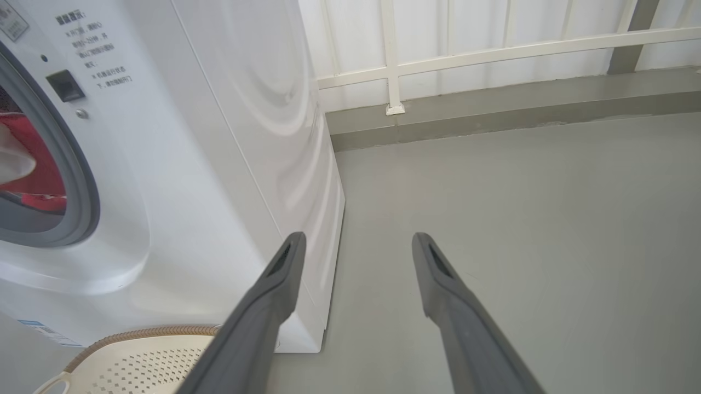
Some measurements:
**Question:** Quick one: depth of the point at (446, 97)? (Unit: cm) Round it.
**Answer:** The point at (446, 97) appears at a camera distance of 103 cm.

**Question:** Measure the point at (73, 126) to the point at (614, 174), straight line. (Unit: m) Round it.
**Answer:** The vector from the point at (73, 126) to the point at (614, 174) has a length of 0.99 m.

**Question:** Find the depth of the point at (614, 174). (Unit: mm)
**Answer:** The point at (614, 174) has a depth from the camera of 642 mm.

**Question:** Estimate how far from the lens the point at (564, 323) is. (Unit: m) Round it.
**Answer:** Along the camera's viewing axis, the point at (564, 323) is 0.41 m out.

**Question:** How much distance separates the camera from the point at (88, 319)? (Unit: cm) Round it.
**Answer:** From where the picture was taken, the point at (88, 319) is about 41 cm away.

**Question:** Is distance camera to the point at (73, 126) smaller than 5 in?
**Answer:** No

